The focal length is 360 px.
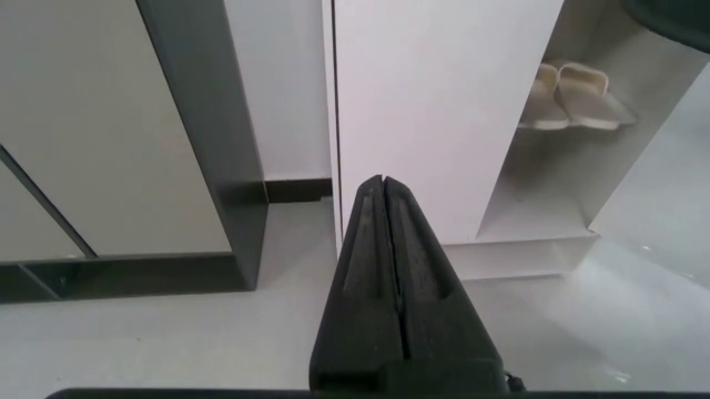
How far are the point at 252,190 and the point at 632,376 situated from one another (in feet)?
2.54

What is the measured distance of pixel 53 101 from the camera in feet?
1.34

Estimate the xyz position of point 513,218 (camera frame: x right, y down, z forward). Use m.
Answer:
(0.296, 0.025, 0.674)

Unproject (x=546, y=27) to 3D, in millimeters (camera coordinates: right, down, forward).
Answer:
(205, -191, 383)

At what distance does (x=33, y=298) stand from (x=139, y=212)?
1.231 ft

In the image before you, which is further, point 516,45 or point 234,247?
point 234,247

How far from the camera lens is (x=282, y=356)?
0.64 m

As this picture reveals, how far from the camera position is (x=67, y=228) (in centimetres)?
55.8

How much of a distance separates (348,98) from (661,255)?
569 millimetres

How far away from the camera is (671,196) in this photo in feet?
1.74

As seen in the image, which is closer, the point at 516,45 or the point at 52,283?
the point at 516,45

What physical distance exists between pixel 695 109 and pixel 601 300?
410 millimetres

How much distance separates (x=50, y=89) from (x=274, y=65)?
13.88 inches

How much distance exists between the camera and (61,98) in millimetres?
405

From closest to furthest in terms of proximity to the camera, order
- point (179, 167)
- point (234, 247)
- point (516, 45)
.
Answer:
1. point (516, 45)
2. point (179, 167)
3. point (234, 247)

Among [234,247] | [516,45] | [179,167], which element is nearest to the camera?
[516,45]

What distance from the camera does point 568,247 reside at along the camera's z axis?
2.312ft

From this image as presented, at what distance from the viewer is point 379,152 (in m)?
0.48

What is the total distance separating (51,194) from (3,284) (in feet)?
1.05

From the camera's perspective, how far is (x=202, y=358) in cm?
63.6

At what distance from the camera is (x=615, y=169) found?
585 mm

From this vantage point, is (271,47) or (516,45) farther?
(271,47)

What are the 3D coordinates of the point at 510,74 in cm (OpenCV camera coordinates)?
(18.2, -15.3, 41.9)
